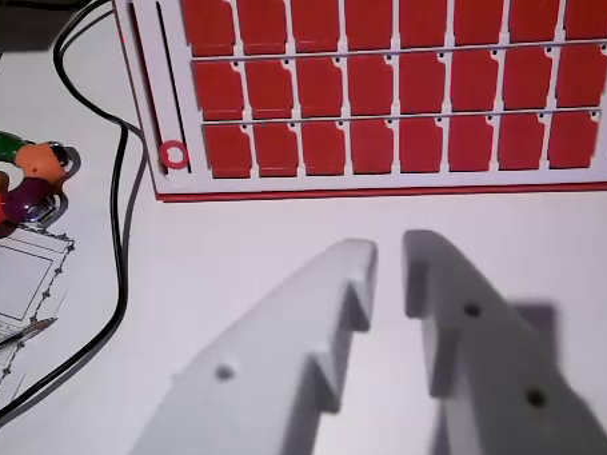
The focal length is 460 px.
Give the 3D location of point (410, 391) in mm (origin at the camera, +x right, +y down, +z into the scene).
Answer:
(62, 95, 269)

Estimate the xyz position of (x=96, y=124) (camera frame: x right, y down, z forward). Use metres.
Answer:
(-0.158, -0.080, 0.368)

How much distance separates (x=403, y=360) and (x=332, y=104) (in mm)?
162

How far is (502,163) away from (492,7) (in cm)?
9.5

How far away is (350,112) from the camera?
11.23 inches

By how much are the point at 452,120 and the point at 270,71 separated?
0.118 m

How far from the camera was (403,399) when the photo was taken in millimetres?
268

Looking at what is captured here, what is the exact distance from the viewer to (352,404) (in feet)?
0.891

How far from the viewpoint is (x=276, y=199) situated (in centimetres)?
32.5

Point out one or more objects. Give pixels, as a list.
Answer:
- red ring [174,156]

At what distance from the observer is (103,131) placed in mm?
366

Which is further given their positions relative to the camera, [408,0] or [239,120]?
[239,120]

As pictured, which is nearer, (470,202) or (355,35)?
(355,35)

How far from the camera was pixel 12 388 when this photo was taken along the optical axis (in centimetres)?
30.6

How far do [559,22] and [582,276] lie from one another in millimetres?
153

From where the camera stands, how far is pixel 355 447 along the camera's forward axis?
0.264 m

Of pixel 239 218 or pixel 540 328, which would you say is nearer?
pixel 540 328

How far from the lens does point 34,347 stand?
1.029 feet
